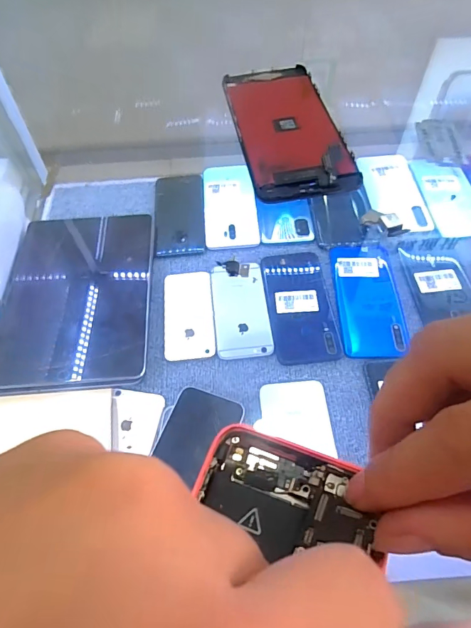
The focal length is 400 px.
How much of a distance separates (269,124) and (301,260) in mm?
308

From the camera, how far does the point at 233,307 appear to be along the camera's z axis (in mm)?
494

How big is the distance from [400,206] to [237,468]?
533mm

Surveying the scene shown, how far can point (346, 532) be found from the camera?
0.114 meters

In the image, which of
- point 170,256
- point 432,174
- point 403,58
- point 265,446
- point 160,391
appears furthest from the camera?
point 403,58

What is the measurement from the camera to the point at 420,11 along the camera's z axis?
132.7 centimetres

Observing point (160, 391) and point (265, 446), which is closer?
point (265, 446)

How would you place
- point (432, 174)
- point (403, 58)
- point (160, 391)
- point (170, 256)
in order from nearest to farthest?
1. point (160, 391)
2. point (170, 256)
3. point (432, 174)
4. point (403, 58)

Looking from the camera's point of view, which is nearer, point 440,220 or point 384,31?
point 440,220

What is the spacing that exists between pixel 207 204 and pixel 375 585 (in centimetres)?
56.3

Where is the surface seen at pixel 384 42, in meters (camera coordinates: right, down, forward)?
(0.527, -0.961, 1.424)

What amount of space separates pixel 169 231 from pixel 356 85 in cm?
133.7

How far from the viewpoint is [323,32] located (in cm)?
143.1

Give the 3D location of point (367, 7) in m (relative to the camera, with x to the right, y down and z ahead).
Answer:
(0.447, -1.038, 1.364)

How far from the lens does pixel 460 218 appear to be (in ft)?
1.817

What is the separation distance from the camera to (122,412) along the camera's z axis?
42.4cm

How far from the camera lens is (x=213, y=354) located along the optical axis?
1.521ft

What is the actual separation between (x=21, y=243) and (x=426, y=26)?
4.923ft

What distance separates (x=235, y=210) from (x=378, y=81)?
127.8cm

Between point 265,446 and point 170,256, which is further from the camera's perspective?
point 170,256

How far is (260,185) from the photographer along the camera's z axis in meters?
0.207

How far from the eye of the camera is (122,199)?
0.607 m

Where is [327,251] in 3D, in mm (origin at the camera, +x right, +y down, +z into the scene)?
(124, -84, 541)
